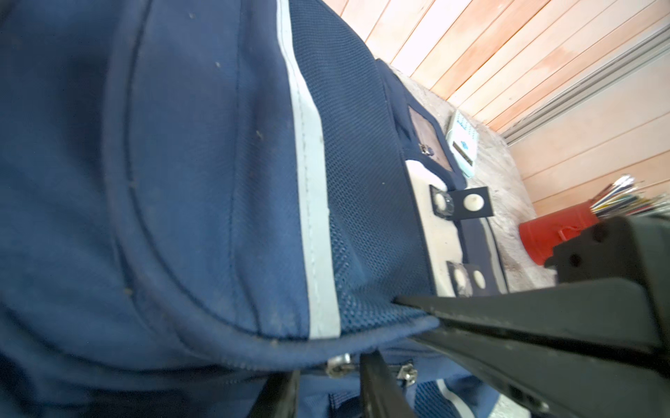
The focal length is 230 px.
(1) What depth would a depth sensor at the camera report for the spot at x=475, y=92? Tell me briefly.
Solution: Close to 61.2 cm.
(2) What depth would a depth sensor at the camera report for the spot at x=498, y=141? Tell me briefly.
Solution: Close to 66.3 cm.
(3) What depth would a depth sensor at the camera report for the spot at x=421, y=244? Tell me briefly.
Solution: Close to 14.2 cm.
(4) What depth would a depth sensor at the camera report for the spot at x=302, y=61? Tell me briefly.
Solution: Close to 13.7 cm.
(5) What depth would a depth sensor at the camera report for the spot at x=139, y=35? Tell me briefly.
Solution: Close to 6.9 cm.
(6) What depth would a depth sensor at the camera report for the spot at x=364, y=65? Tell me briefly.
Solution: Close to 18.9 cm.
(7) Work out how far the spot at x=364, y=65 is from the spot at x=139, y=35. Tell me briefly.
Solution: Straight line: 16.0 cm.
